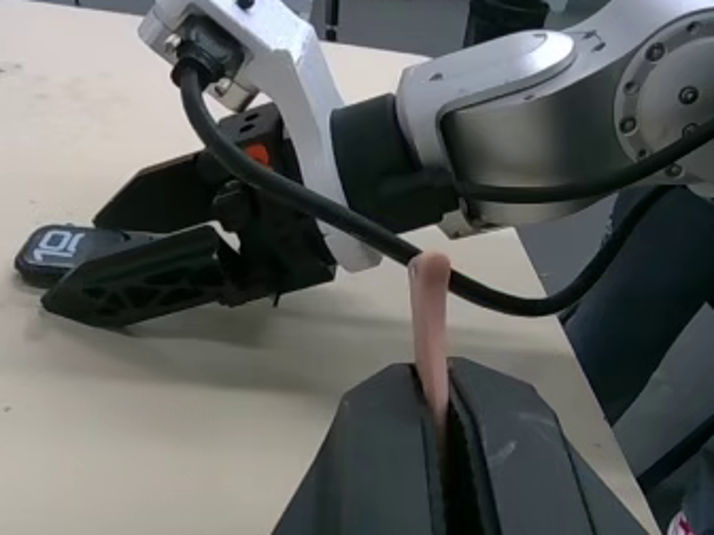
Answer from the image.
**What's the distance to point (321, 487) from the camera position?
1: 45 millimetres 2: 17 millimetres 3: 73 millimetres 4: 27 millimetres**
3

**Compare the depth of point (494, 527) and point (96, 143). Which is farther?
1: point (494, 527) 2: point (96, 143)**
2

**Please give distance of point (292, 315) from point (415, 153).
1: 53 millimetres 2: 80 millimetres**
2

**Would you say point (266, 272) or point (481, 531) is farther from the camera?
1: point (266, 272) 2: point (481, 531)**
1

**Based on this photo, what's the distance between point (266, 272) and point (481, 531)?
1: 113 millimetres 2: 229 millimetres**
2

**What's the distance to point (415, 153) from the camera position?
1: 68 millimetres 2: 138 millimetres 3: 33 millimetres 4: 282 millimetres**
4

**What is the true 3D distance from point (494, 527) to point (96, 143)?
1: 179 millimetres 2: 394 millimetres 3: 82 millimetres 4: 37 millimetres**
2

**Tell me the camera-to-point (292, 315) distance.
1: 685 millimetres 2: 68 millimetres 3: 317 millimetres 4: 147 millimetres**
3

